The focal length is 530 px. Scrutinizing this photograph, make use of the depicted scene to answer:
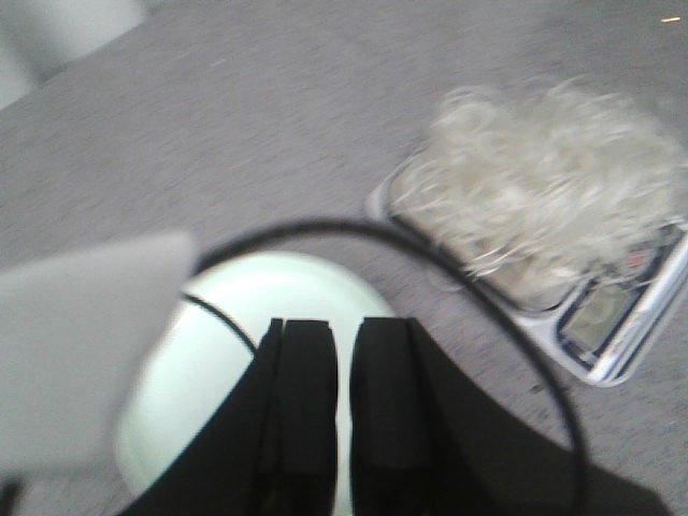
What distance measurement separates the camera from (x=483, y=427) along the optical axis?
0.246 feet

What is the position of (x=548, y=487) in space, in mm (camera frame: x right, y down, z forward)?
(24, 30, 63)

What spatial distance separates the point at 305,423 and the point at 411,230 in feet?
0.977

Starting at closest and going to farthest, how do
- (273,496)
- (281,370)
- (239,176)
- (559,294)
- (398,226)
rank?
(273,496) → (281,370) → (559,294) → (398,226) → (239,176)

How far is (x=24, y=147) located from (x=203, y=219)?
0.584 ft

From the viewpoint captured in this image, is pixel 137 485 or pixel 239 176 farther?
pixel 239 176

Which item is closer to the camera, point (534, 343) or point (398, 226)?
point (534, 343)

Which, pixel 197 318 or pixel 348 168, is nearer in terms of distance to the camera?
pixel 197 318

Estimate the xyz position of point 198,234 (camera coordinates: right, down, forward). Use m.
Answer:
(-0.113, 0.001, 0.407)

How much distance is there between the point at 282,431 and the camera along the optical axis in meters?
0.079

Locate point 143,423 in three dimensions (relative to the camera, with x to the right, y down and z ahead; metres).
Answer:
(-0.124, 0.116, 0.328)

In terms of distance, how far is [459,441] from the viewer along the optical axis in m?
0.072

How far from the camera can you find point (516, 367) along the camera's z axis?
34.4 cm

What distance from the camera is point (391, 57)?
501mm

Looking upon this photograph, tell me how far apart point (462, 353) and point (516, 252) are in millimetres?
77

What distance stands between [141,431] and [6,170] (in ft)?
0.855

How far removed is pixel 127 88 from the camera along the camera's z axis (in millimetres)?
486

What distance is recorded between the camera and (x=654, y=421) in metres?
0.330

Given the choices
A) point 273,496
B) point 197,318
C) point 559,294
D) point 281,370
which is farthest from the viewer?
point 197,318

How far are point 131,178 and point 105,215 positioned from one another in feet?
0.123

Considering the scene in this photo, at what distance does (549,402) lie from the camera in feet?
1.093

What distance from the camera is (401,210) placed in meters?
0.367

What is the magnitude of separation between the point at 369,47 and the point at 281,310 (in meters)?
0.279
